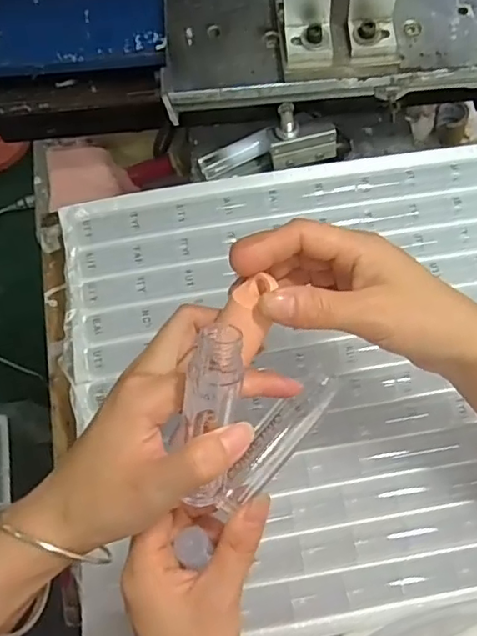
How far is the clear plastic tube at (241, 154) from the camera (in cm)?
47.7
